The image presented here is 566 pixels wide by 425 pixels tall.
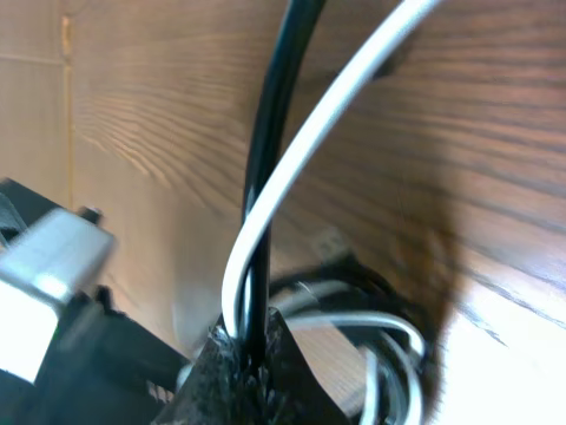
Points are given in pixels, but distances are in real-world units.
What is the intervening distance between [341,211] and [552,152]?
9.6cm

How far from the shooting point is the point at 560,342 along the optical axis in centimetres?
14.1

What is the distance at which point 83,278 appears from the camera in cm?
11.5

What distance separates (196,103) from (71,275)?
0.247 m

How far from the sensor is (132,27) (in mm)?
438

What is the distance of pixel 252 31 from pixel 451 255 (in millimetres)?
190

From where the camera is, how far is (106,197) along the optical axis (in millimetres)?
582

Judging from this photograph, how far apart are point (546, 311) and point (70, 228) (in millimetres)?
168

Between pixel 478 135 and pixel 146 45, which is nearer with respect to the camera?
pixel 478 135

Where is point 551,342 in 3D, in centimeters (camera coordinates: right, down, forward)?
(9.2, 4.5, 14.3)

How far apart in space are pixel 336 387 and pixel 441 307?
8.8 cm

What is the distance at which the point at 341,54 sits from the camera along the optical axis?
202 millimetres

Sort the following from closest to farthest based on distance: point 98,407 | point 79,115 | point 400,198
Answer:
point 98,407 < point 400,198 < point 79,115

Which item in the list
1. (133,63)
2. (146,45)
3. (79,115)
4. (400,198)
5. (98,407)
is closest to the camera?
(98,407)

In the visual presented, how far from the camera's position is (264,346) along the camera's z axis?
0.083m

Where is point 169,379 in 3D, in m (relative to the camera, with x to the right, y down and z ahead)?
(-0.049, 0.072, 0.160)

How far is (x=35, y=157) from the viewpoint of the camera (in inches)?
29.56

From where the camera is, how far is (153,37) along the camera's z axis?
1.279 ft

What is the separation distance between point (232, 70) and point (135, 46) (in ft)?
0.745

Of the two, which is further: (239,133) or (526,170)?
(239,133)

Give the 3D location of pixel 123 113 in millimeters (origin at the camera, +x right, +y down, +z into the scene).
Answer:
(-212, -131, 486)

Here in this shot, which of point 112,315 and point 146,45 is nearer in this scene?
point 112,315

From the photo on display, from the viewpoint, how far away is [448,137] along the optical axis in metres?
0.164
